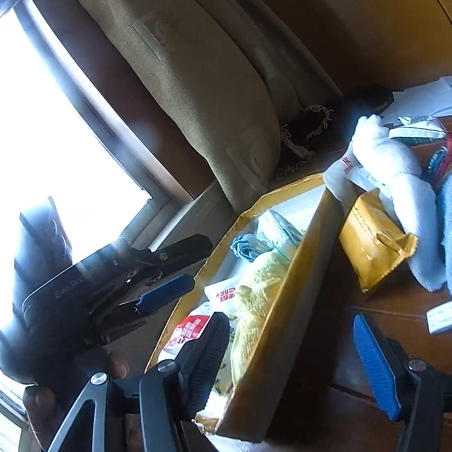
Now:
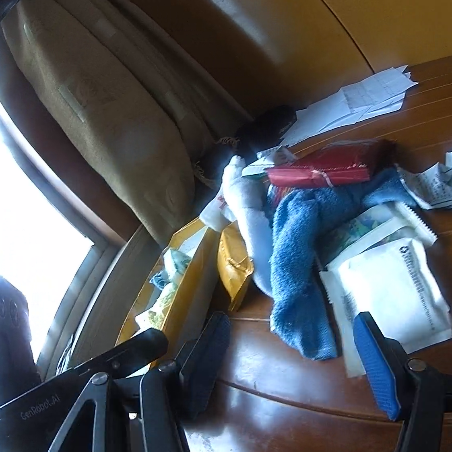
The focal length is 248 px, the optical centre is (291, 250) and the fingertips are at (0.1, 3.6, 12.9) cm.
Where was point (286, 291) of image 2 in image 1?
out of view
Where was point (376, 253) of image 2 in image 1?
out of view
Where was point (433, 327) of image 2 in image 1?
out of view
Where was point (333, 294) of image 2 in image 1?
out of view
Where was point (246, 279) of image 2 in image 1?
[400, 261]
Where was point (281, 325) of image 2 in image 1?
out of view
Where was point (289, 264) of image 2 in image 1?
out of view
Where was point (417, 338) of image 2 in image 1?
out of view
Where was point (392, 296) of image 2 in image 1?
out of view
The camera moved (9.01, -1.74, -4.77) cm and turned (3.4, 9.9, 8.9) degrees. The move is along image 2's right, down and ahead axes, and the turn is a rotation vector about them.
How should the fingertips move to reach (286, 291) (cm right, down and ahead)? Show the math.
Match in image 1: out of view, so can't triangulate
Depth by eye ≈ 17.6 cm
Right of the camera = (x - centre x) × depth / focal length = (286 - 291) × 17.6 / 248 = -0.4 cm
Down from the camera = (y - centre y) × depth / focal length = (291 - 250) × 17.6 / 248 = 2.9 cm
Offset = (right, down, depth) - fingertips = (-0.4, 2.9, 17.6) - (0.1, 3.6, 12.9) = (-0.5, -0.7, 4.7) cm
Would closing now pinch that exact spot? no
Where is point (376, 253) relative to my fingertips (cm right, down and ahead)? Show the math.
Match in image 1: out of view, so can't triangulate
Depth by eye ≈ 16.1 cm
Right of the camera ≈ 5.7 cm
Down from the camera ≈ 0.2 cm
Offset = (right, down, depth) - fingertips = (5.7, 0.2, 16.1) - (0.1, 3.6, 12.9) = (5.6, -3.4, 3.2) cm
Would closing now pinch that exact spot? no
